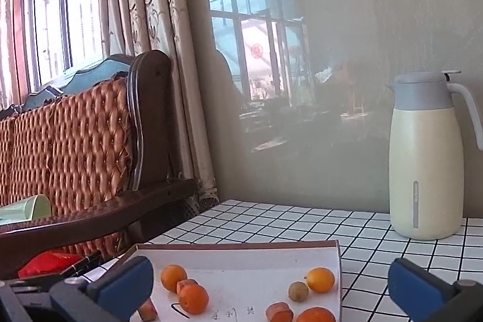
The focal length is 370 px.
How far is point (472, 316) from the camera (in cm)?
7.1
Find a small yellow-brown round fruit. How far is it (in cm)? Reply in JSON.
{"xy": [298, 291], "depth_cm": 44.9}
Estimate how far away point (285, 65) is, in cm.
78.4
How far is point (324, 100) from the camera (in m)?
0.758
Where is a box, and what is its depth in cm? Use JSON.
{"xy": [244, 278], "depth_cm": 53.0}
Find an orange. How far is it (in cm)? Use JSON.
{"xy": [314, 320], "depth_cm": 36.1}
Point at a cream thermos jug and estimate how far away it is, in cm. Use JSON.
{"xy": [426, 139], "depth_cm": 53.2}
